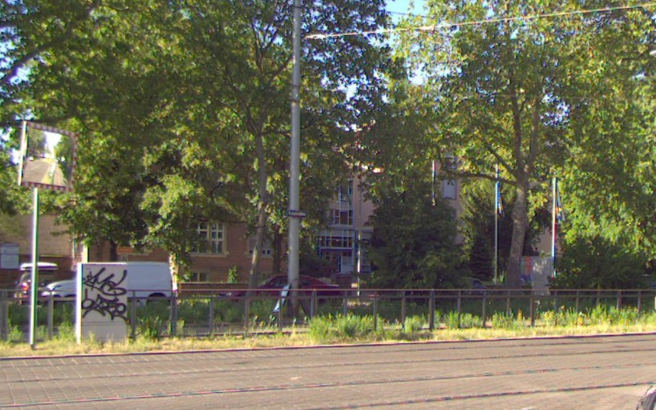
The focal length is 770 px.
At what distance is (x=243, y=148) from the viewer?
42.6 m

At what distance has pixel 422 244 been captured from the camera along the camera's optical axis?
26724mm

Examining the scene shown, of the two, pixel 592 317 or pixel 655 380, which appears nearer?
pixel 655 380

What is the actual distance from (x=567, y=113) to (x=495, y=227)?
3969 centimetres

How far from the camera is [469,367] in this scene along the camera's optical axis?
32.6ft

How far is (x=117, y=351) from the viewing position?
37.3ft

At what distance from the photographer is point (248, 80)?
991 inches

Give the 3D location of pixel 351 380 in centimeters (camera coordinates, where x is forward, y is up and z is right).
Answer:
(856, -191, 27)

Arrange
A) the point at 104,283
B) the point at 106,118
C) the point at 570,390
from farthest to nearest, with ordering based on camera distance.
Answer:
the point at 106,118
the point at 104,283
the point at 570,390

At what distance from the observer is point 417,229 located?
1108 inches

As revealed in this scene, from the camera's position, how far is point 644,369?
975cm

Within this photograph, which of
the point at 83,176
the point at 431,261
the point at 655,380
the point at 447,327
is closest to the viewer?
the point at 655,380

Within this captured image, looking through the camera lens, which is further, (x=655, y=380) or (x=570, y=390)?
(x=655, y=380)

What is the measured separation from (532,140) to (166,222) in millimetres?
18444

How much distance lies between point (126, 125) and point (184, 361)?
2118 centimetres

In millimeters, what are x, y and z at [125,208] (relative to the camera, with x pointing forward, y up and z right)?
(48859, -293, -12539)

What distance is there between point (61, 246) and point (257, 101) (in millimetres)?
43371

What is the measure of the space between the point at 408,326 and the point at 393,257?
1215 cm

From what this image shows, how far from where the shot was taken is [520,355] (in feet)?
36.6

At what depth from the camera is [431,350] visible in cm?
1151

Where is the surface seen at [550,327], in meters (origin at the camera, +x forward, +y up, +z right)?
(15.88, -2.49, 4.74)

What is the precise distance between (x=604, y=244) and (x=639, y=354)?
2058 centimetres

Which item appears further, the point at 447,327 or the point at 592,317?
the point at 592,317
